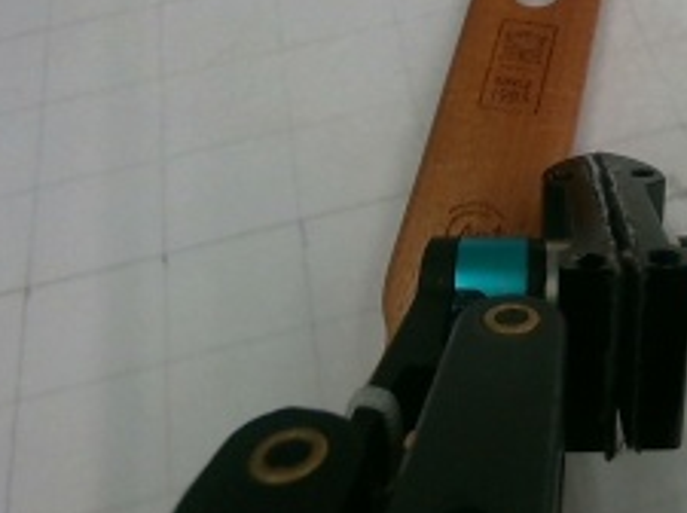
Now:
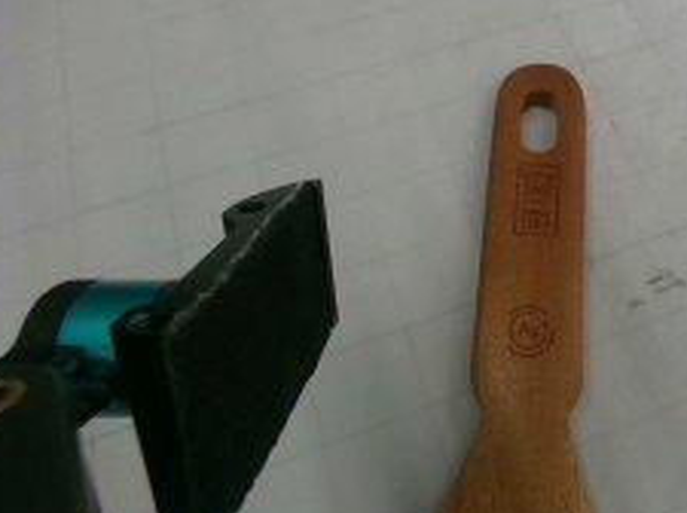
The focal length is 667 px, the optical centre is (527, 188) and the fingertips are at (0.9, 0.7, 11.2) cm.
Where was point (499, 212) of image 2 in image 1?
[464, 78]
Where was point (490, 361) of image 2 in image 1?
[411, 271]
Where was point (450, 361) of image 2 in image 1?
[357, 270]
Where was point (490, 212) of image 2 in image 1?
[452, 78]
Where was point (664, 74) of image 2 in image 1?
out of view
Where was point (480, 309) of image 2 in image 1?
[413, 202]
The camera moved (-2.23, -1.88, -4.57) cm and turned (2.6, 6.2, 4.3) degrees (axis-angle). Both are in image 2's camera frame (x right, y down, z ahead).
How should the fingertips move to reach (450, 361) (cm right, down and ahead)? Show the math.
In image 1: (357, 270)
Lens distortion: small
With the camera's turn undone = (357, 270) rotated by (-2.6, -6.2, -4.3) degrees = (284, 320)
Shift in x = 284 - 450 = -166 px
Pixels from centre = 284 - 527 = -243 px
Depth = (focal length * move right - pixels from centre * move ahead) / shift = (667 * (-2.23) - (-243) * (-4.57)) / (-166) = (-1487.41 - 1110.51) / (-166) = -2597.92 / (-166) = 15.7 cm
Right of the camera = (x - centre x) * depth / focal length = (450 - 527) * 15.7 / 667 = -1.8 cm
Down from the camera = (y - centre y) * depth / focal length = (361 - 188) * 15.7 / 667 = 4.1 cm
From the fingertips = (right, down, depth) - fingertips = (-1.8, 4.1, 15.7) - (0.9, 0.7, 11.2) = (-2.7, 3.4, 4.5) cm
Would closing now pinch that exact spot? no
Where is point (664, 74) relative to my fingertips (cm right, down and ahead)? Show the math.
In image 1: out of view, so can't triangulate
Depth ~ 19.5 cm
Right of the camera = (x - centre x) * depth / focal length = (664 - 527) * 19.5 / 667 = 4.0 cm
Down from the camera = (y - centre y) * depth / focal length = (74 - 188) * 19.5 / 667 = -3.3 cm
From the fingertips = (right, down, depth) - fingertips = (4.0, -3.3, 19.5) - (0.9, 0.7, 11.2) = (3.1, -4.0, 8.3) cm
Would closing now pinch that exact spot? no
